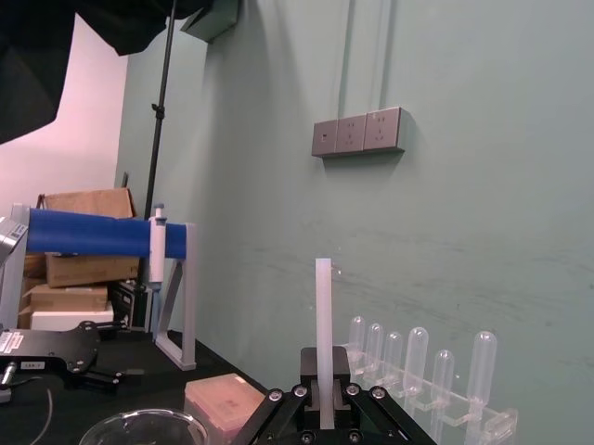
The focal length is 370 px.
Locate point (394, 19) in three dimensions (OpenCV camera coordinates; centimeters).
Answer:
(21.6, -48.1, 83.1)

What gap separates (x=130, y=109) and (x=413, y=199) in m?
2.192

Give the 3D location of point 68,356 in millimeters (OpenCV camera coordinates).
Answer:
(-255, 140, 396)

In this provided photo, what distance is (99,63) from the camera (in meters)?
2.362

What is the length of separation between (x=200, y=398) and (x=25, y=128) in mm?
1050

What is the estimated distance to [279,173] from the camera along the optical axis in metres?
1.106

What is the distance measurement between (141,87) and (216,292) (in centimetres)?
156.4

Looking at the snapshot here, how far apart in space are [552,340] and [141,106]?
2.316 meters

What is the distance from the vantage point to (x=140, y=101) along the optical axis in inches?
86.79

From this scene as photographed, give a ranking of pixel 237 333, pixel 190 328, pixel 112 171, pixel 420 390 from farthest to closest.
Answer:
1. pixel 112 171
2. pixel 237 333
3. pixel 190 328
4. pixel 420 390

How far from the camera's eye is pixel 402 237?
0.774 meters

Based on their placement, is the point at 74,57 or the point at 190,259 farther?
the point at 74,57

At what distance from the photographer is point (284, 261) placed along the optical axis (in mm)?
1055

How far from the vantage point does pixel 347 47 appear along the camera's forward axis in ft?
3.068

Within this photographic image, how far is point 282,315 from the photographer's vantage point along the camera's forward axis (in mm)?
1043

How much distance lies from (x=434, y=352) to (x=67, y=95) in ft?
8.383

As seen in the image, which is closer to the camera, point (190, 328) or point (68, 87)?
point (190, 328)

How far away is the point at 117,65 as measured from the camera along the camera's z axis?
2.432 metres

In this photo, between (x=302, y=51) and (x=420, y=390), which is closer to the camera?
(x=420, y=390)

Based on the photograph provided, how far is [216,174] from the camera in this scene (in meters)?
1.400

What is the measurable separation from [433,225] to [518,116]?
0.239m

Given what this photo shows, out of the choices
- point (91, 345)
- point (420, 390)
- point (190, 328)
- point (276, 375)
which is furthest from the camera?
point (276, 375)

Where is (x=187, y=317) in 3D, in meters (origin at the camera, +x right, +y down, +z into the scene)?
(-0.214, 0.170, 0.693)
